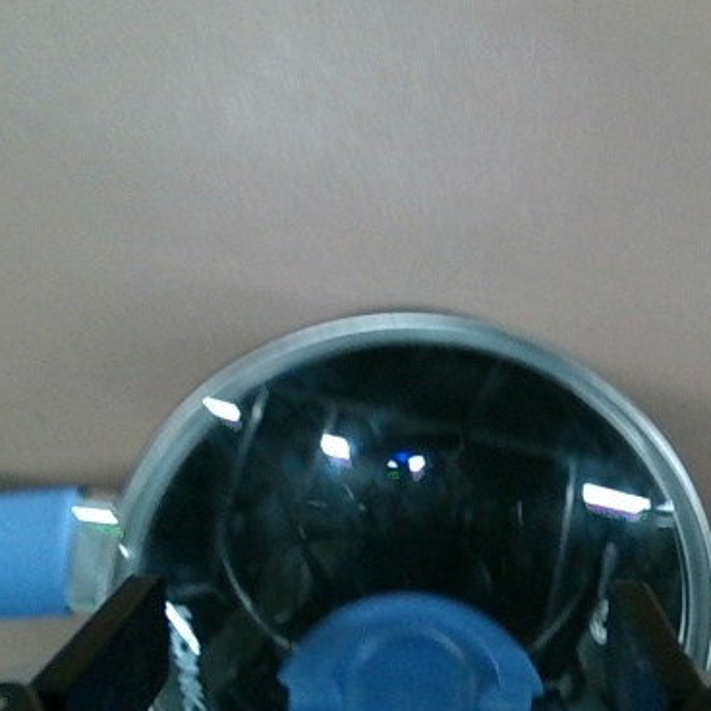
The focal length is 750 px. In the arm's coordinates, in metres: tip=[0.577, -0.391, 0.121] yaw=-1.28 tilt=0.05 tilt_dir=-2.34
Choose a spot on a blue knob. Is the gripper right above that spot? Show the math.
Blue knob: pixel (414, 690)
Where the gripper would land: (399, 463)
Offset right in the image ≈ 0.004 m
Offset up in the image ≈ -0.020 m
Image right, in the arm's axes = (cos(yaw), sin(yaw)) = (cos(-1.28), sin(-1.28)) = (0.287, -0.958)
Image up, in the arm's axes = (-sin(yaw), cos(yaw)) = (0.958, 0.287)
Move = offset right · image right + offset up · image up = 0.004 · (0.287, -0.958) + (-0.020) · (0.958, 0.287) = (-0.018, -0.010) m
Target = tip + move = (0.577, -0.391) + (-0.018, -0.010) = (0.559, -0.401) m
Distance to move = √((-0.018)² + (-0.010)²) = 0.021 m
Lined up (within 0.02 m)? 0.021 ≥ 0.02, so no
